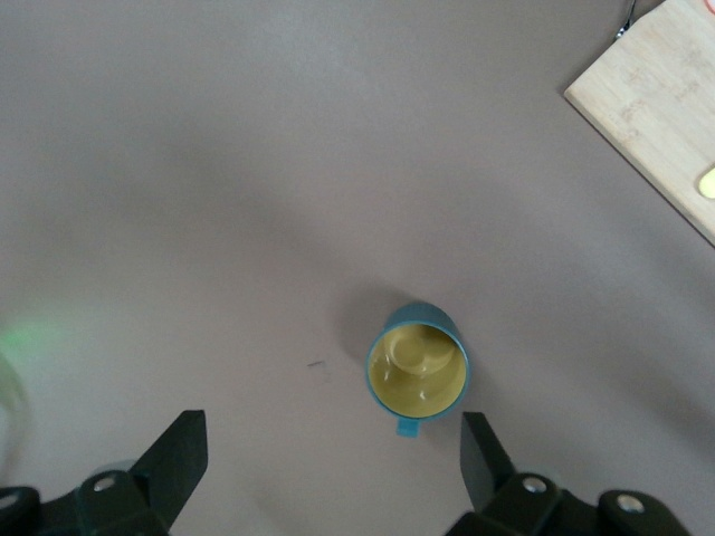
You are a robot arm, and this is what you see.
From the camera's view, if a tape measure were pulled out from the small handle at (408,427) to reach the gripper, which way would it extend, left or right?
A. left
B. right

A

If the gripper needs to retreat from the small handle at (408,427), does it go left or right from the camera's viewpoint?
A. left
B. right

A

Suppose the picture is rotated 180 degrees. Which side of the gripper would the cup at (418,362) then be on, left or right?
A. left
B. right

A

